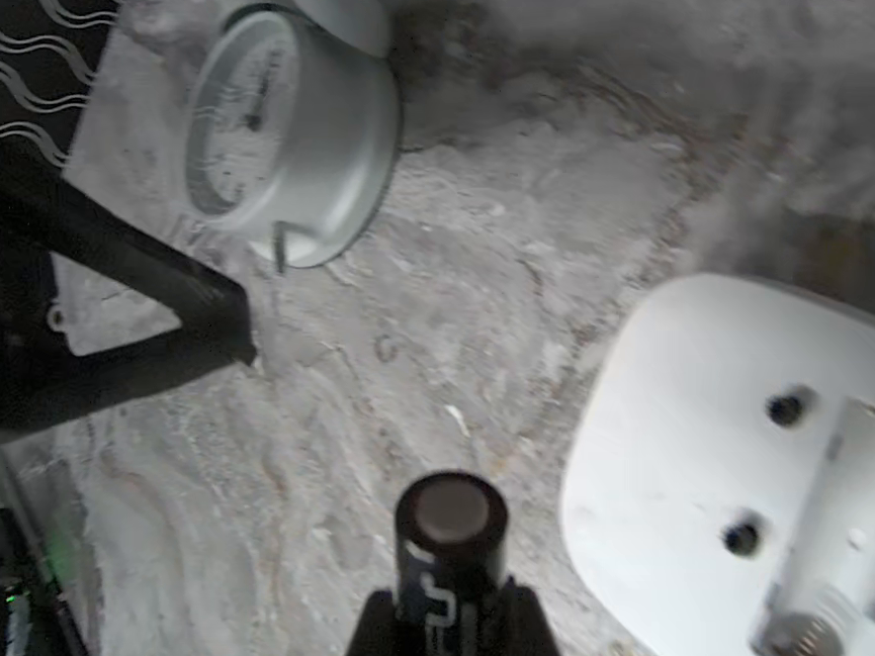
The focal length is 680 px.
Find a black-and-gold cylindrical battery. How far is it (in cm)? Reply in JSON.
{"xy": [452, 517], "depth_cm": 7.5}
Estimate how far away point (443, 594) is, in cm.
7.4
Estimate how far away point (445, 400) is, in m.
0.272
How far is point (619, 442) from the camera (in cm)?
18.0
